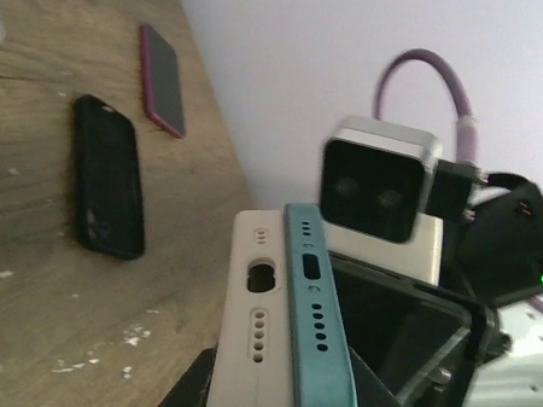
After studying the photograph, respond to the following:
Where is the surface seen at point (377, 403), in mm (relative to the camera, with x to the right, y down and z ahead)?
(15, 29, 67)

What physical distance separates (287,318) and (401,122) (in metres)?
0.687

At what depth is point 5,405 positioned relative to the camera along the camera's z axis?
0.939ft

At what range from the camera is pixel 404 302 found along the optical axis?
18.7 centimetres

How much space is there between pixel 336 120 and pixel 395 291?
594 millimetres

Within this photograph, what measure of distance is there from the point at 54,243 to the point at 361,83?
0.529 meters

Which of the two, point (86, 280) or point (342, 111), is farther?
point (342, 111)

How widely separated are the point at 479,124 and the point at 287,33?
0.328 meters

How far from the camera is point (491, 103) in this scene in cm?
68.5

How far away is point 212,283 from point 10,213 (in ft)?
0.888

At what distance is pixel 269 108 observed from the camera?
78.2 centimetres

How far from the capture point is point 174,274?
1.624 ft

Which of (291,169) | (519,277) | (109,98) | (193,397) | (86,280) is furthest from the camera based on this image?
(291,169)

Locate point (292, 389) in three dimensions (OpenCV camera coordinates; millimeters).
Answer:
(3, 28, 71)

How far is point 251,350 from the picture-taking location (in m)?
0.079

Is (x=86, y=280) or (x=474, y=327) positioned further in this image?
(x=86, y=280)

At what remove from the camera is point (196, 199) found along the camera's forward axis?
587mm

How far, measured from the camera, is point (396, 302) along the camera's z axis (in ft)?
0.618

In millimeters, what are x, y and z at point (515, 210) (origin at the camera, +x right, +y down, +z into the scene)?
(133, 4, 256)

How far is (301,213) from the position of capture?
11.6 centimetres

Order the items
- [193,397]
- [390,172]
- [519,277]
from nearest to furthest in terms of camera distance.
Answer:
[193,397] → [390,172] → [519,277]

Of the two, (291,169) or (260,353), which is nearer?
(260,353)

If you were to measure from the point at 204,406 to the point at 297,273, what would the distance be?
3.3 centimetres
